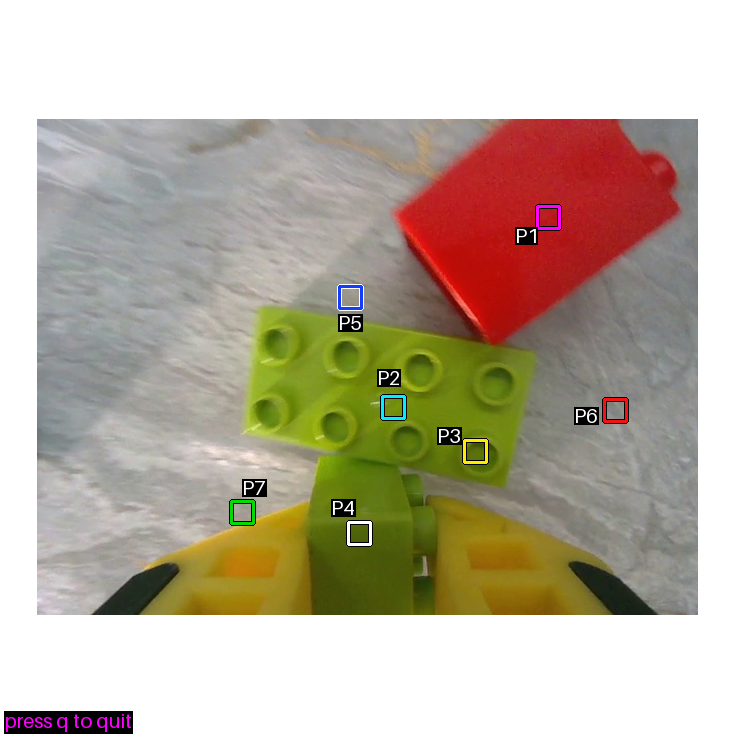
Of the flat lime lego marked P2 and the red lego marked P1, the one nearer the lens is the red lego.
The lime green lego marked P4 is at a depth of 71 mm.
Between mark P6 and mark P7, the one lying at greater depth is mark P7.
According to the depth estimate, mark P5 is 109 mm from the camera.
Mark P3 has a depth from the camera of 90 mm.
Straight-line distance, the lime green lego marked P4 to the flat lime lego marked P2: 29 mm.
